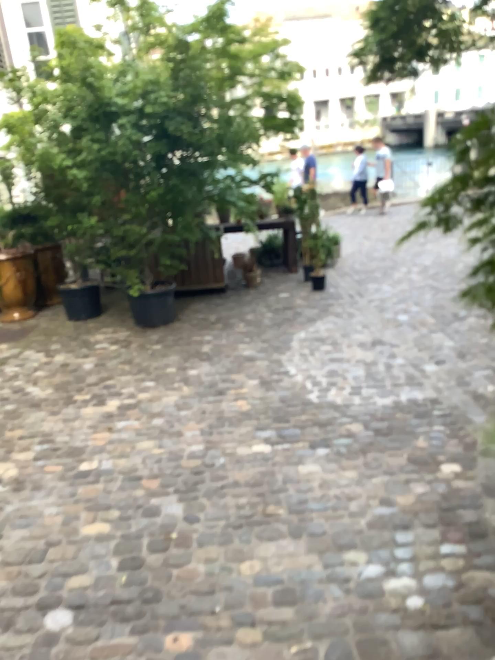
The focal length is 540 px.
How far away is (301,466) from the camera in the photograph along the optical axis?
2.78m

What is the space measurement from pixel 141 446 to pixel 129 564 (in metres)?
0.97

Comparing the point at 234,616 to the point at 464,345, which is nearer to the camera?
the point at 234,616

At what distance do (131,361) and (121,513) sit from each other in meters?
2.12

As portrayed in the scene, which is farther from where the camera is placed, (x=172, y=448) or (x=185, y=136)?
(x=185, y=136)

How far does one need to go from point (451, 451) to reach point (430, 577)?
3.05 ft

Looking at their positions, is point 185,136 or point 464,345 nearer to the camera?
point 464,345

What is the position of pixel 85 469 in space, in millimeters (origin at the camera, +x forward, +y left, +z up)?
(2887, 854, -776)

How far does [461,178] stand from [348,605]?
1.51 m

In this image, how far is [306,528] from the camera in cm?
232

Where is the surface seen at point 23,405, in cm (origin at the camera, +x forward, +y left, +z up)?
(381, 156, -57)

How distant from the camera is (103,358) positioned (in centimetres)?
462

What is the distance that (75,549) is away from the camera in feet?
7.49

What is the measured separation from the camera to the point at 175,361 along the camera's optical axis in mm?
4449

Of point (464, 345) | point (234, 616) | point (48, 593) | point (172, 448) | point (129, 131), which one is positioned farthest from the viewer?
point (129, 131)

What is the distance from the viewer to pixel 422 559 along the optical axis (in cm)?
211

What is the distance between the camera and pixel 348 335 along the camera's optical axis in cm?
472

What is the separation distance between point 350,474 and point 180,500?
84cm

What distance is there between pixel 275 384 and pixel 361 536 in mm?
1679

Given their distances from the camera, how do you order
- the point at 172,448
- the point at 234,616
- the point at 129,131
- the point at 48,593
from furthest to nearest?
the point at 129,131 → the point at 172,448 → the point at 48,593 → the point at 234,616

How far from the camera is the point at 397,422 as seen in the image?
3.16 metres

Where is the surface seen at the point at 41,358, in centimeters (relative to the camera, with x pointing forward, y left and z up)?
(471, 177, -31)

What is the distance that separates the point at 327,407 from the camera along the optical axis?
343cm
